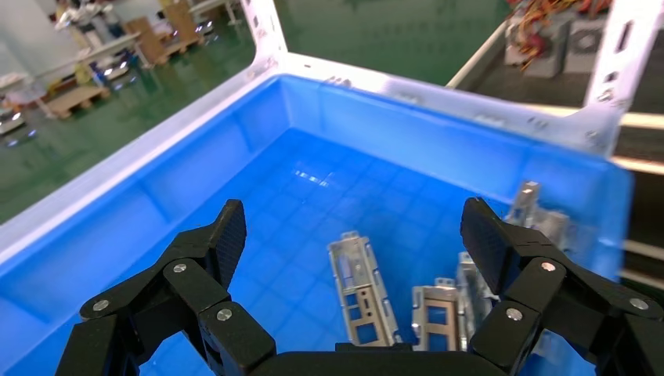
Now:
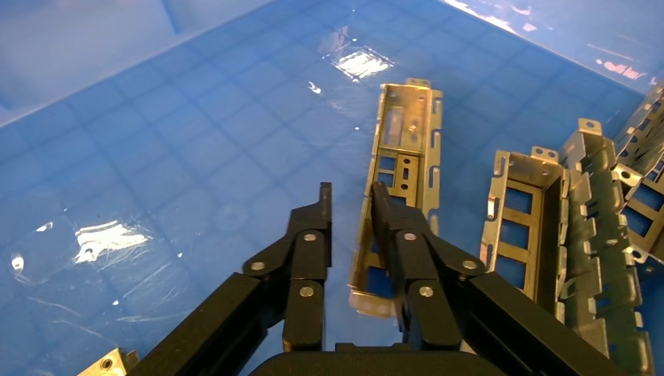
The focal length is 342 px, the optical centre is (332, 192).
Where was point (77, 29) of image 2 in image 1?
[99, 246]
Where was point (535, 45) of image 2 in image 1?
[434, 177]
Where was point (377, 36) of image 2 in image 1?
[321, 191]
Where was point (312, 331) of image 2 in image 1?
on the gripper
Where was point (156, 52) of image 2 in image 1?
[155, 240]
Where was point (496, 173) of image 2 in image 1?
[415, 306]
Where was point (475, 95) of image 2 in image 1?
[398, 230]
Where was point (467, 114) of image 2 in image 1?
[395, 248]
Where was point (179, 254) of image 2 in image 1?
out of view
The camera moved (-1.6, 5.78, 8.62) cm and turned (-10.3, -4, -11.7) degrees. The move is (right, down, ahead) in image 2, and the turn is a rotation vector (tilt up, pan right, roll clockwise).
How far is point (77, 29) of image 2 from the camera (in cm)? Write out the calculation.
Match in image 1: (99, 246)
Lens distortion: small
With the camera's turn undone = (99, 246) rotated by (10.3, 4, 11.7) degrees = (133, 140)
Shift in y = 140 - 29 = 111 px
Pixels from centre = 140 - 192 = -52 px
Depth = (focal length * move down - pixels from centre * move ahead) / shift = (342 * 5.78 - (-52) * 8.62) / 111 = (1976.76 - (-448.24)) / 111 = 2425 / 111 = 21.8 cm
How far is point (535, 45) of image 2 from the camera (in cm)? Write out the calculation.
Match in image 1: (434, 177)
Lens distortion: small
With the camera's turn undone = (434, 177) rotated by (10.3, 4, 11.7) degrees = (470, 138)
Shift in y = 138 - 45 = 93 px
Pixels from centre = 138 - 192 = -54 px
Depth = (focal length * move down - pixels from centre * move ahead) / shift = (342 * 5.78 - (-54) * 8.62) / 93 = (1976.76 - (-465.48)) / 93 = 2442.24 / 93 = 26.3 cm
